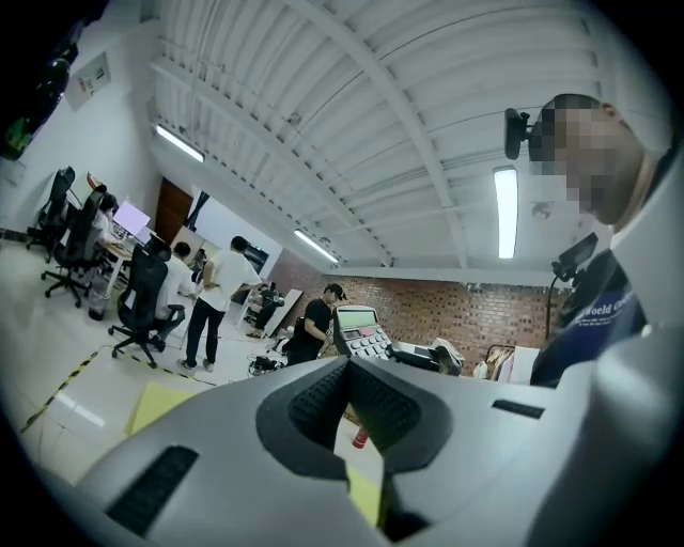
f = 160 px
What's the depth to the point at 423,185?
A. 521 cm
B. 907 cm
C. 172 cm
D. 299 cm
C
What depth would a depth sensor at the camera report for the point at 280,229?
A. 381 cm
B. 1568 cm
C. 3180 cm
D. 773 cm
A
How far does the point at 321,228 sit from the point at 280,229?
A. 14 cm
B. 58 cm
C. 116 cm
D. 29 cm
C
